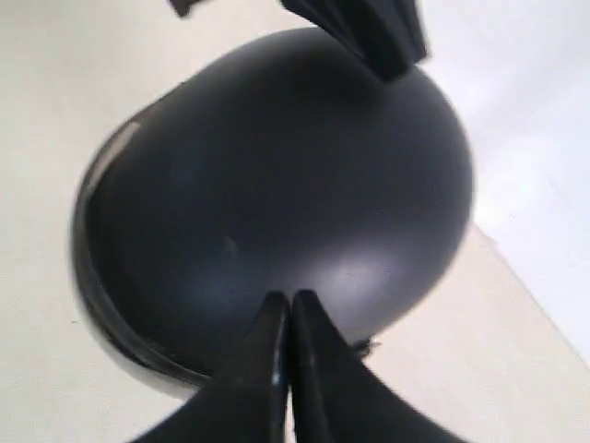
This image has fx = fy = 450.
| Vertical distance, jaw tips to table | 44.0 cm |
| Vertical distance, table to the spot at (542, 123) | 20.8 cm |
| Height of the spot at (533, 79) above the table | 23.9 cm |
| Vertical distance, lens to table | 55.5 cm |
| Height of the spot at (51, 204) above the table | 0.0 cm |
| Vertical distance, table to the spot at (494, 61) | 21.9 cm |
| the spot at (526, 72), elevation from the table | 23.9 cm |
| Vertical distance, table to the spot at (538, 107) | 21.8 cm |
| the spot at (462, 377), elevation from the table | 0.0 cm |
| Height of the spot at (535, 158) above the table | 16.8 cm |
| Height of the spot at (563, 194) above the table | 16.2 cm |
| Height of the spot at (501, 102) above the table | 18.5 cm |
